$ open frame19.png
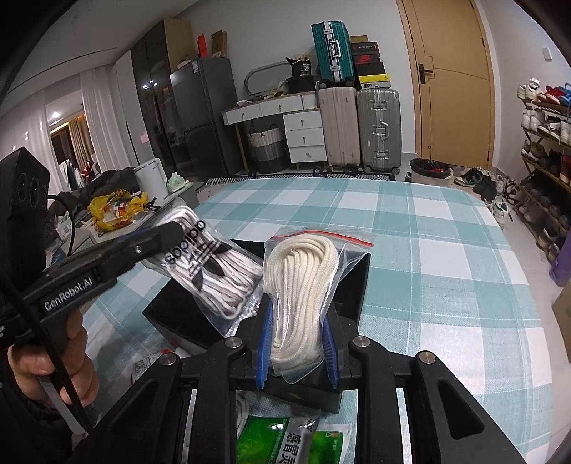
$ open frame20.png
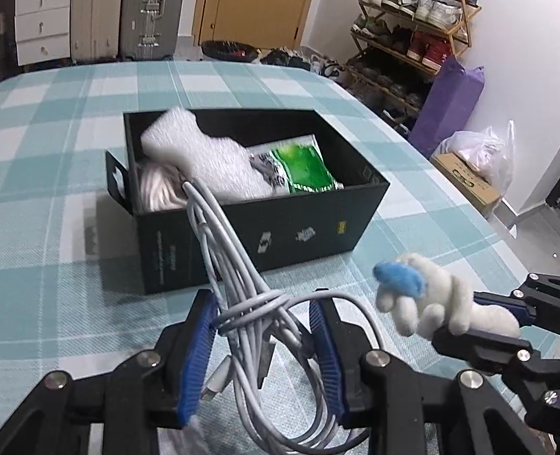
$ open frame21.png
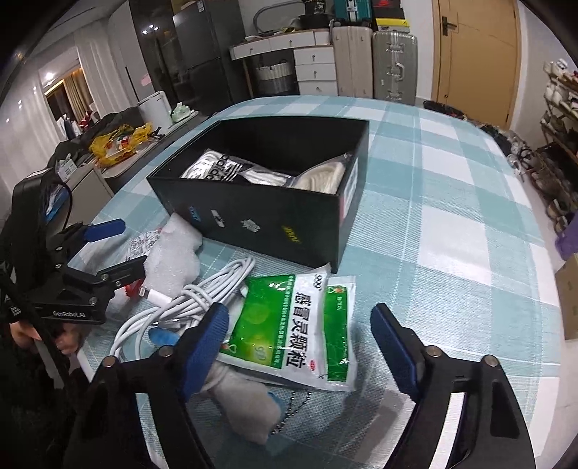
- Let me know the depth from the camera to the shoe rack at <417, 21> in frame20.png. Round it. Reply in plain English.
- I'd say 1.19 m.
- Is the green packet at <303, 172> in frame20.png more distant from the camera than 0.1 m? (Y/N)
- Y
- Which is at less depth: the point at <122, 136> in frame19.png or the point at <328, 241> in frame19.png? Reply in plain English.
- Pretty sure it's the point at <328, 241> in frame19.png.
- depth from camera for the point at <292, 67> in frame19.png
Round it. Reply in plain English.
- Close to 1.41 m.
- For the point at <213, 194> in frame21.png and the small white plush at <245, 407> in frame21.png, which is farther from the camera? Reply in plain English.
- The point at <213, 194> in frame21.png is deeper.
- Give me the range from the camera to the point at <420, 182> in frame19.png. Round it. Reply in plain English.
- Maybe 0.98 m.
